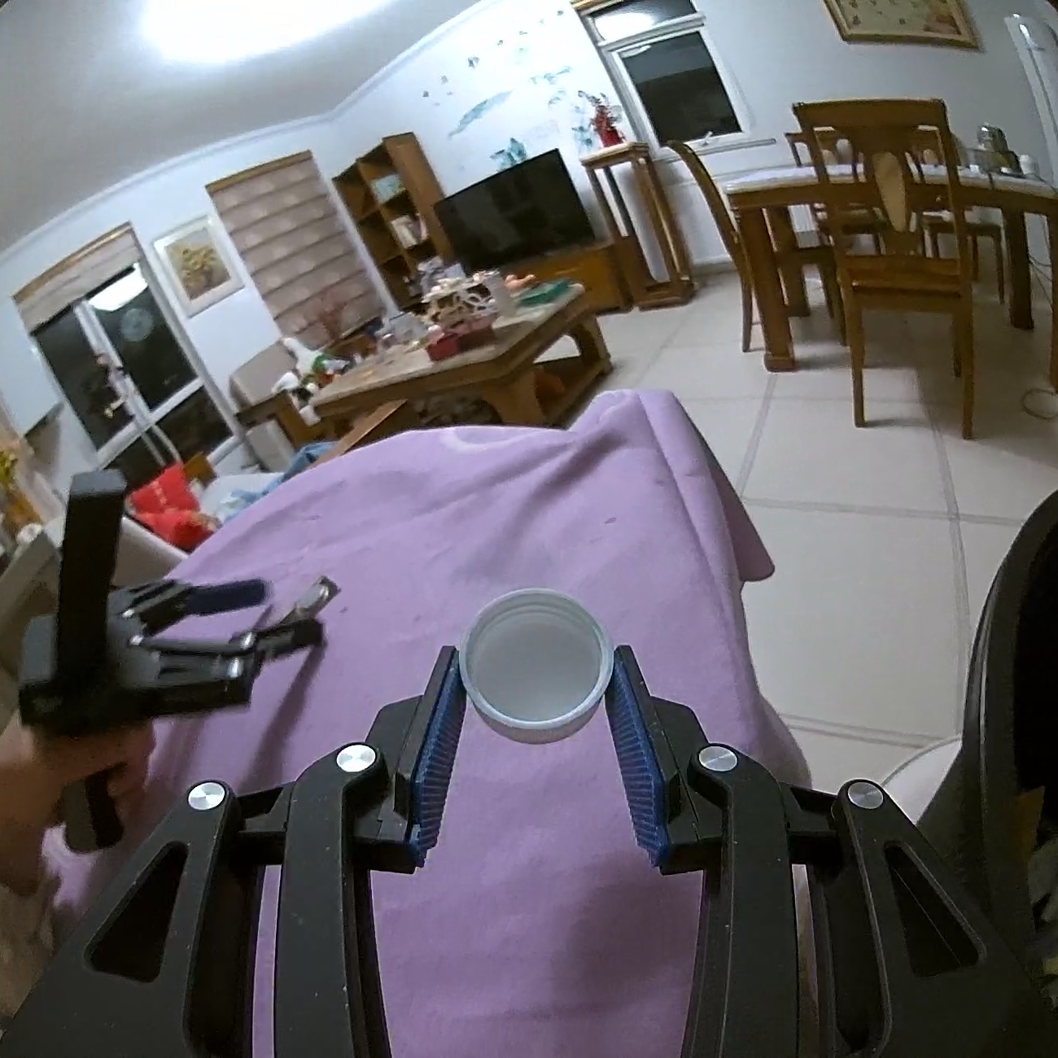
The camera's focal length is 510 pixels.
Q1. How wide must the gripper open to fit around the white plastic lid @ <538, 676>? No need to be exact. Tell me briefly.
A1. That'd be about 0.04 m.

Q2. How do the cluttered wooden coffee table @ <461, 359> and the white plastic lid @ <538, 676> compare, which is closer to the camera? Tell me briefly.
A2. The white plastic lid is the nearer one.

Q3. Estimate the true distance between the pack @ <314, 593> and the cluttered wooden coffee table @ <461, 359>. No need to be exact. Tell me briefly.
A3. 1.74 m

